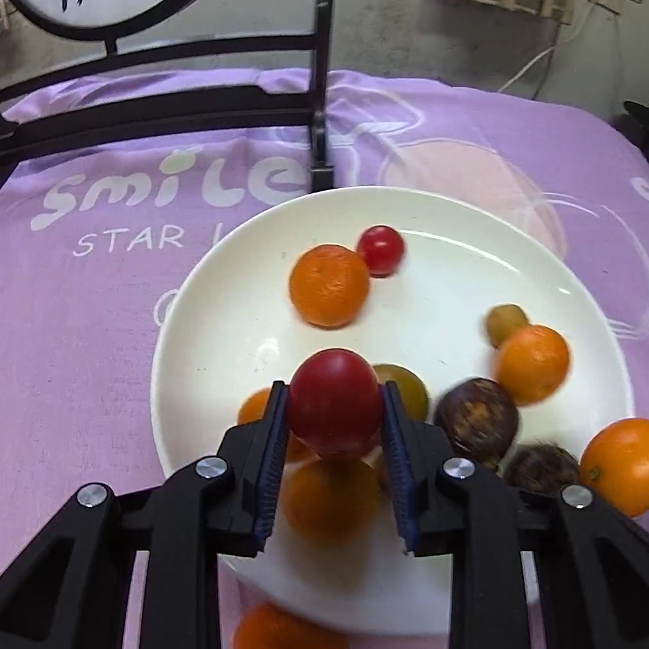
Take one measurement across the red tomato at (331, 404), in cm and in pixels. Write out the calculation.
Physical span ≈ 2.8 cm
Edge pixels: (287, 404), (382, 404)
Apparent span = 382 - 287 = 95 px
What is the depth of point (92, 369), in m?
0.20
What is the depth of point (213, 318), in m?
0.20
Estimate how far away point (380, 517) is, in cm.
15.8
